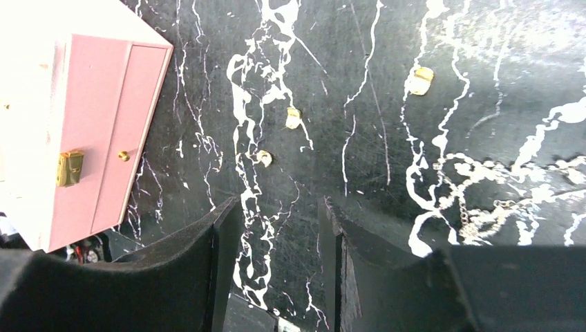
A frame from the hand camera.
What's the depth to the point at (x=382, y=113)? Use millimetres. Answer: I'd say 178 millimetres.
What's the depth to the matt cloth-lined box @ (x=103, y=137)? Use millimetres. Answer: I'd say 252 millimetres.
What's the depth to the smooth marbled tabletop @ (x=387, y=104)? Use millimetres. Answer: I'd say 175 millimetres.
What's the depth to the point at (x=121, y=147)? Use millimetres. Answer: I'd say 276 millimetres.
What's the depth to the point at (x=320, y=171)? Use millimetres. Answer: I'd say 208 millimetres.
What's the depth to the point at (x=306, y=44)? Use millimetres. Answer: I'd say 191 millimetres.
